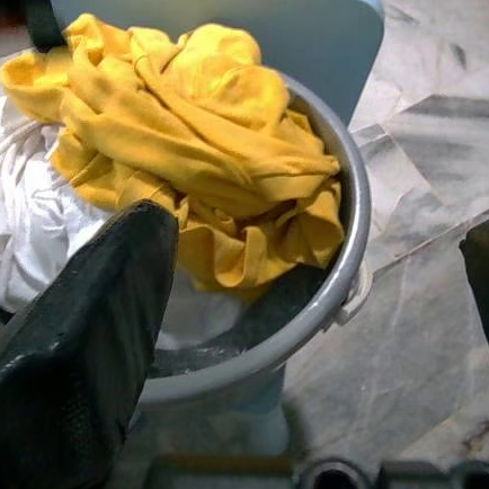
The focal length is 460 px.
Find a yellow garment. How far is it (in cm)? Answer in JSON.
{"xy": [185, 125], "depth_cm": 31.3}
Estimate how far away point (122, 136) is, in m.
0.302
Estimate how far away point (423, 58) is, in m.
1.293
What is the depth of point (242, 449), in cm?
78.8
